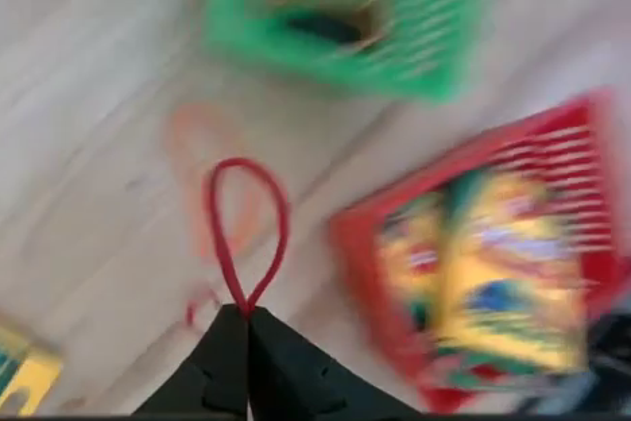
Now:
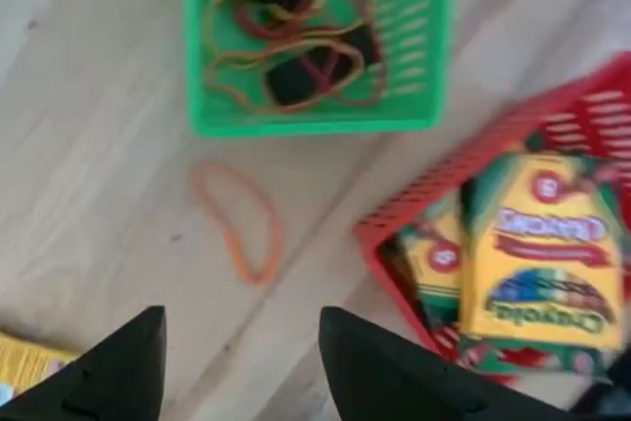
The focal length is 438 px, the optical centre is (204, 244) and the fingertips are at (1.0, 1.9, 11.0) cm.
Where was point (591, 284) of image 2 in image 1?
[546, 304]
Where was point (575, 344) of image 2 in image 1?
[531, 362]
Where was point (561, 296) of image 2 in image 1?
[523, 312]
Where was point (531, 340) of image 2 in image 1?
[495, 354]
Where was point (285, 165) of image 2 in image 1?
[276, 128]
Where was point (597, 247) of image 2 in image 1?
[552, 269]
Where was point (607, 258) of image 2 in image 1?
[559, 281]
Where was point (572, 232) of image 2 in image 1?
[534, 251]
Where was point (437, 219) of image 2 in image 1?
[416, 220]
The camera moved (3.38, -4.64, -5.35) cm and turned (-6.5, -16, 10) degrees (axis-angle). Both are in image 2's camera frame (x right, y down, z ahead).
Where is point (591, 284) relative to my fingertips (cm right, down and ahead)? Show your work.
In image 1: (546, 304)
Lens distortion: small
Corrected for the turn = (546, 304) rotated by (6.5, 16, -10) degrees = (808, 172)
Shift in x = 808 - 591 = 217 px
Pixels from centre = 808 - 204 = 604 px
Depth = (focal length × move right - pixels from centre × move ahead) / shift = (438 × 3.38 - 604 × (-5.35)) / 217 = (1480.44 - (-3231.4)) / 217 = 4711.84 / 217 = 21.7 cm
Right of the camera ≈ 19.4 cm
Down from the camera ≈ 2.0 cm
From the fingertips = (right, down, depth) - fingertips = (19.4, 2.0, 21.7) - (1.0, 1.9, 11.0) = (18.4, 0.1, 10.7) cm
Between the fingers? no
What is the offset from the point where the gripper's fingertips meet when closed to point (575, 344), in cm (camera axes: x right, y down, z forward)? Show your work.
In image 1: (531, 362)
Lens distortion: small
Corrected for the turn = (531, 362) rotated by (6.5, 16, -10) degrees = (787, 251)
Shift in x = 787 - 575 = 212 px
Pixels from centre = 787 - 204 = 583 px
Depth = (focal length × move right - pixels from centre × move ahead) / shift = (438 × 3.38 - 583 × (-5.35)) / 212 = (1480.44 - (-3119.05)) / 212 = 4599.49 / 212 = 21.7 cm
Right of the camera ≈ 18.6 cm
Down from the camera ≈ 5.0 cm
From the fingertips = (right, down, depth) - fingertips = (18.6, 5.0, 21.7) - (1.0, 1.9, 11.0) = (17.6, 3.1, 10.7) cm
Between the fingers? no
